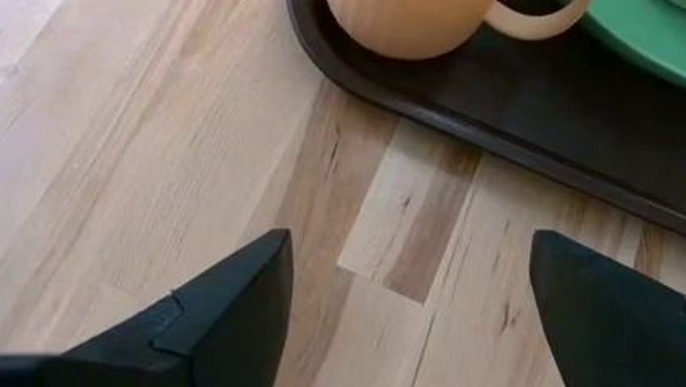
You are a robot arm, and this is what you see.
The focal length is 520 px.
how much further back is point <152, 113> compared to point <636, 281>
(a) 4.1 cm (b) 8.5 cm (c) 17.3 cm
-> c
what is distance of point <363, 65> to the camera
(a) 52.0 cm (b) 25.8 cm
-> b
Report the depth value at point <654, 12>.
(a) 14.6 cm (b) 27.5 cm
-> b
Work out how far point <79, 73> is from the camera's viewpoint.
(a) 25.5 cm (b) 17.1 cm
-> a
Find the real distance, not the image one, between point <636, 281> and point <152, 113>.
(a) 22.7 cm (b) 10.6 cm (c) 5.0 cm
-> a
